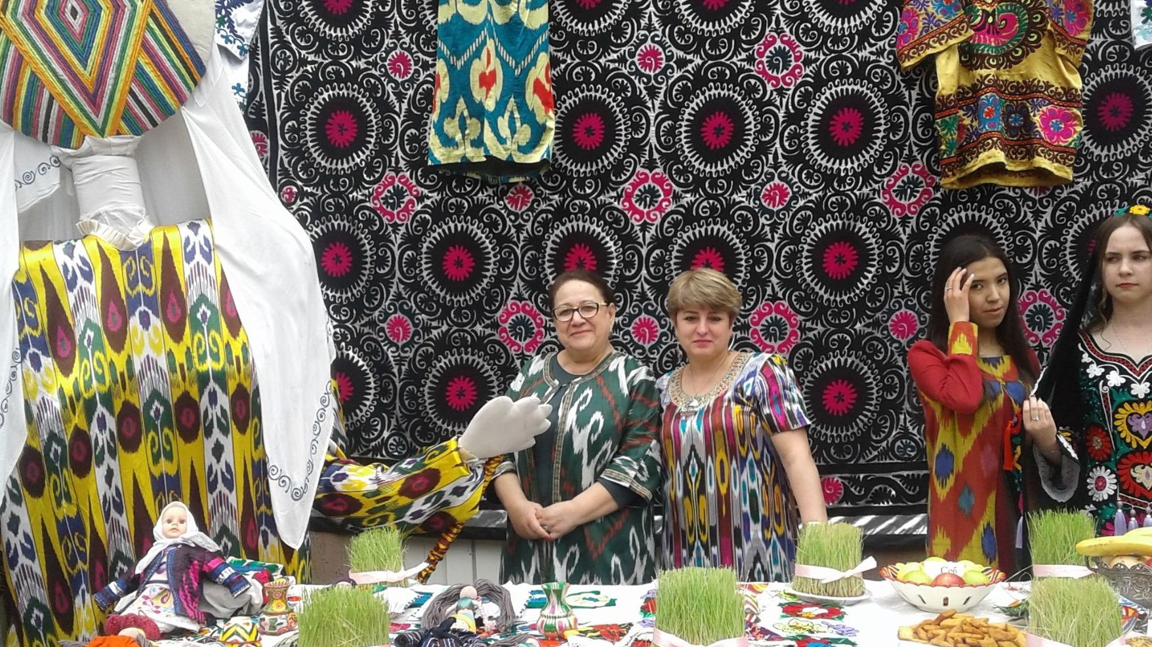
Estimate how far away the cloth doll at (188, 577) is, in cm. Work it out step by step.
Opposite edges: (108, 632), (209, 537)
Actual size ≈ 25.0 cm
Size in pixels = √((209 - 108)² + (632 - 537)²) = 139 px
Focal length ≈ 1140 px
Depth = focal length × actual size / size in pixels = 1140 × 25.0 / 139 = 205.0 cm
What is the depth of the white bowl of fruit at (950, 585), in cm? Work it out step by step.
Opposite edges: (882, 574), (1003, 574)
Actual size ≈ 22.2 cm
Size in pixels = 1003 - 882 = 121 px
Depth = focal length × actual size / size in pixels = 1140 × 22.2 / 121 = 209.2 cm
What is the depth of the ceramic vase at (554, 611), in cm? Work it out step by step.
Opposite edges: (557, 582), (557, 640)
Actual size ≈ 10.5 cm
Size in pixels = 640 - 582 = 58 px
Depth = focal length × actual size / size in pixels = 1140 × 10.5 / 58 = 206.4 cm
